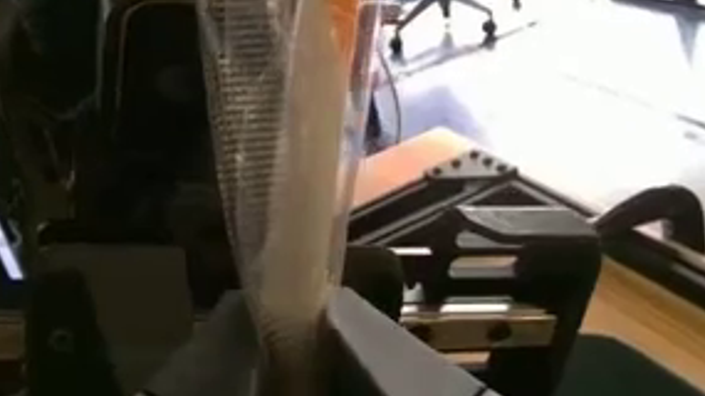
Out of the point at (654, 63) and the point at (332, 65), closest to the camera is the point at (332, 65).
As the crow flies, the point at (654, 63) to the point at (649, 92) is 0.24 meters.
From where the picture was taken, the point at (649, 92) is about 2.71 meters away.
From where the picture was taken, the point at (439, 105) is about 3.01 meters away.
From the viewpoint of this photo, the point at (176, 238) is 0.18 meters away.
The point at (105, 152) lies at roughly 0.19 meters from the camera.
